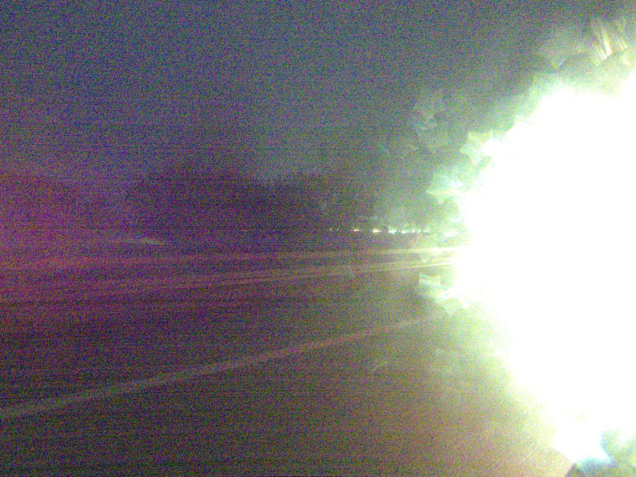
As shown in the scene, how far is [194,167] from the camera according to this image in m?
13.9

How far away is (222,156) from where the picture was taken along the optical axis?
45.1 ft

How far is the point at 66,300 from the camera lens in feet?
24.1

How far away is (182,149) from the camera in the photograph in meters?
11.9

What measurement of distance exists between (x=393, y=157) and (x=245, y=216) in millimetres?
10050

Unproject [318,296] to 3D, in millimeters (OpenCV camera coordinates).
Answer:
(29, 1499, 10609)

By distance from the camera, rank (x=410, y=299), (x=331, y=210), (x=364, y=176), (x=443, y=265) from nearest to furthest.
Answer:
(x=410, y=299)
(x=443, y=265)
(x=364, y=176)
(x=331, y=210)

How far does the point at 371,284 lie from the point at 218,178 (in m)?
5.89

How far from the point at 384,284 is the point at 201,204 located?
6.59m

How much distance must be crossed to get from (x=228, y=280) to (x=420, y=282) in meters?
7.65

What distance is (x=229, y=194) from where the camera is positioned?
13.9 meters

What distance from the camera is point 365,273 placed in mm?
13132

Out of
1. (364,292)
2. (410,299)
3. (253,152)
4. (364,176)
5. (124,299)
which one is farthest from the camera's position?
(364,176)

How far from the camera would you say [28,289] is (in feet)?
20.9

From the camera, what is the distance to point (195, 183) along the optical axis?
494 inches

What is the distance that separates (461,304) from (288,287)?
4.43m

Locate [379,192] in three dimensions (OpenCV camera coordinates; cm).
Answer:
(334, -240, 2165)

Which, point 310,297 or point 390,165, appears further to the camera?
point 390,165

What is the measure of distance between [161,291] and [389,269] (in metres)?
8.06

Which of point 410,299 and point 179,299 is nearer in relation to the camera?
point 179,299

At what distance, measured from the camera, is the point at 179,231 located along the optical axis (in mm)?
12652

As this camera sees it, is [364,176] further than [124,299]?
Yes

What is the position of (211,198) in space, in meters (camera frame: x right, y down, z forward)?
(-3.88, -1.40, 14.18)
